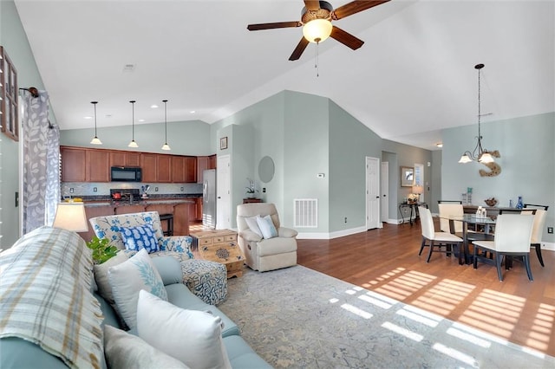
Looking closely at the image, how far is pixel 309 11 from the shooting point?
222cm

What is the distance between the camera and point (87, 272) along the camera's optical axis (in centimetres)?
123

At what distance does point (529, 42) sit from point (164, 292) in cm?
537

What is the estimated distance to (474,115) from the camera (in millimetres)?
5777

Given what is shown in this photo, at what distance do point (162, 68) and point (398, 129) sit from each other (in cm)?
591

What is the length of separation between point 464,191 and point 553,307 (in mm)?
4156

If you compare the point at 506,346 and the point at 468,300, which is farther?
the point at 468,300

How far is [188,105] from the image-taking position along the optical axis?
6.50 meters

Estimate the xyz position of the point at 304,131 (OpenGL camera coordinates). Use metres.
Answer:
(0.63, 1.23, -6.03)

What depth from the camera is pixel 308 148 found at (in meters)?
6.02

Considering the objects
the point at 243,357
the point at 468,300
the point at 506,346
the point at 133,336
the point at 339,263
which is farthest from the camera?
the point at 339,263

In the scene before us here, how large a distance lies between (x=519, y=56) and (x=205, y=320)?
5.45 m

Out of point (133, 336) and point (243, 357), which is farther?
point (243, 357)

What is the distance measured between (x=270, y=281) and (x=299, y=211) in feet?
9.01

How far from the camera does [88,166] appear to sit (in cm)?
702

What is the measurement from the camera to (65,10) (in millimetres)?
2316

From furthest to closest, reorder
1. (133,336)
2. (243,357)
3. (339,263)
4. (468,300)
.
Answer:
(339,263) > (468,300) > (243,357) > (133,336)

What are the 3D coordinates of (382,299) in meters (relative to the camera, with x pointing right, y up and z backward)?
(1.16, -1.27, -2.88)

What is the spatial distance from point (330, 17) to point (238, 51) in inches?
75.6

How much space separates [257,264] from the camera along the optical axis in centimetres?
369

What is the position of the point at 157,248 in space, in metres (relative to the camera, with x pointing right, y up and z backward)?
(-1.36, -0.72, -2.95)

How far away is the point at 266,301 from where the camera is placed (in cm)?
282

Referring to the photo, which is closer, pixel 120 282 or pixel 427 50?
pixel 120 282
